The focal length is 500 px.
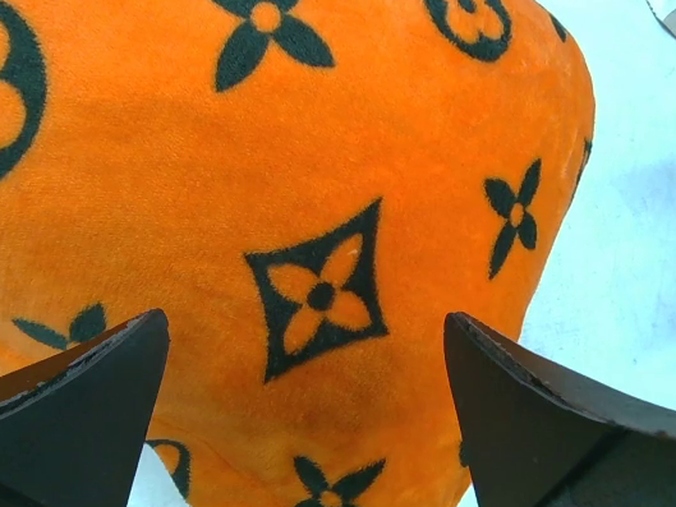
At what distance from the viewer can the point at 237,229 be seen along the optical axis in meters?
0.179

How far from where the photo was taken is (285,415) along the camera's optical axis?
0.667 ft

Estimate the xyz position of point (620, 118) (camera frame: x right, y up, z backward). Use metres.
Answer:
(0.273, 0.131, -0.492)

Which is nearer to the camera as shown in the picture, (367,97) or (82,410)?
(82,410)

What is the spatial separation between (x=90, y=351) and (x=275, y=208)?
0.091 metres

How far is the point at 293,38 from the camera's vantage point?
0.608 ft

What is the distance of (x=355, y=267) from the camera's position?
0.194 m

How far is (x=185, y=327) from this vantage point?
18.2cm

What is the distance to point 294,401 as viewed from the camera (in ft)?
0.658

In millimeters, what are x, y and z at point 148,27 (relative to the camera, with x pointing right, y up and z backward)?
(-65, 77, -170)

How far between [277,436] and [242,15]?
6.49 inches

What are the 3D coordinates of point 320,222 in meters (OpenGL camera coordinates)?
(-0.007, 0.011, -0.188)

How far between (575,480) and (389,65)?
0.168 meters

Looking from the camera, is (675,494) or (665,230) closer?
(675,494)

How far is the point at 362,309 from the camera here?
19.7cm

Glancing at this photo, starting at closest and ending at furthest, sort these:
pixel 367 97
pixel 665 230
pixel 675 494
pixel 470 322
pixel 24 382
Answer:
pixel 675 494
pixel 24 382
pixel 470 322
pixel 367 97
pixel 665 230

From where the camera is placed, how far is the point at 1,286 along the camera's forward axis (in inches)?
6.62

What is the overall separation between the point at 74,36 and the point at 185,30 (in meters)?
0.036

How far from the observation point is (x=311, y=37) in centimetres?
18.8

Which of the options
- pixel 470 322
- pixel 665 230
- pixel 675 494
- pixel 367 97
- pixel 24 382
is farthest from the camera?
pixel 665 230

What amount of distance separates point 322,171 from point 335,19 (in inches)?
2.36

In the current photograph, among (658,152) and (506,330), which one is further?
(658,152)

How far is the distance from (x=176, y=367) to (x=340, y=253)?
0.247 feet
